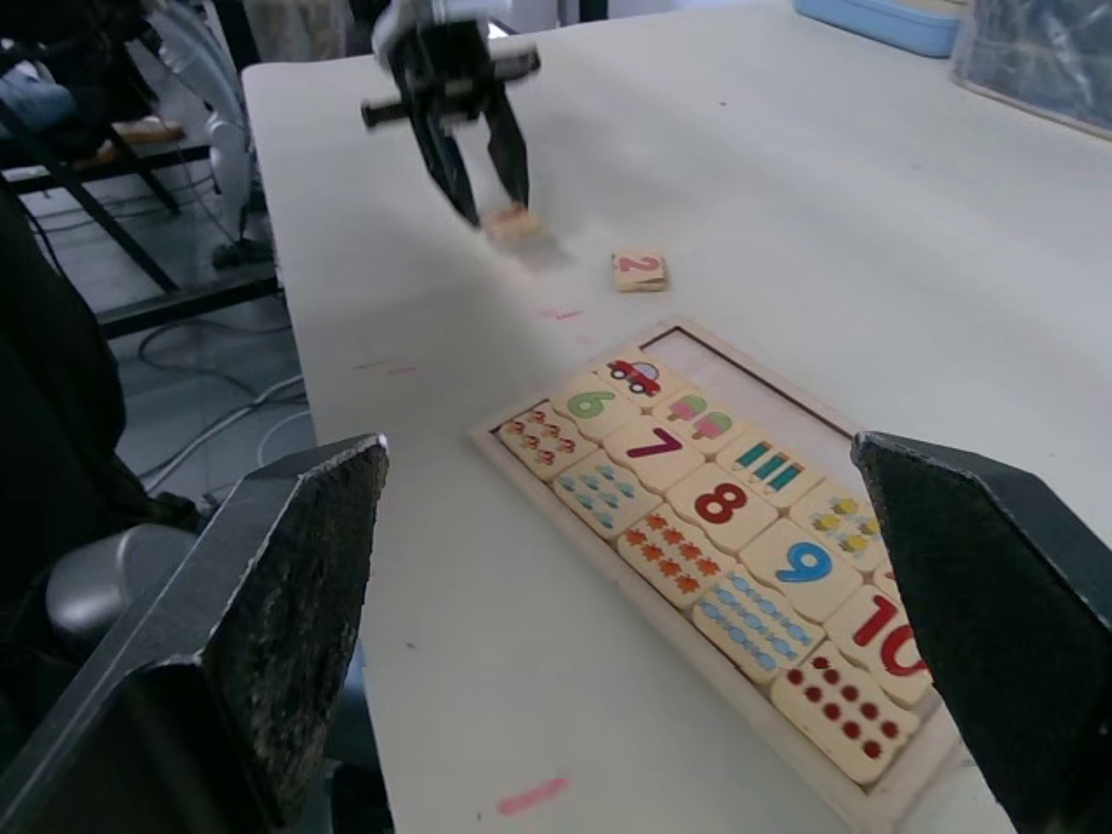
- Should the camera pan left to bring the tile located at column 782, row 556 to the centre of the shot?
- No
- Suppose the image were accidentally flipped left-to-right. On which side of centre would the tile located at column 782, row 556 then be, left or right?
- Left
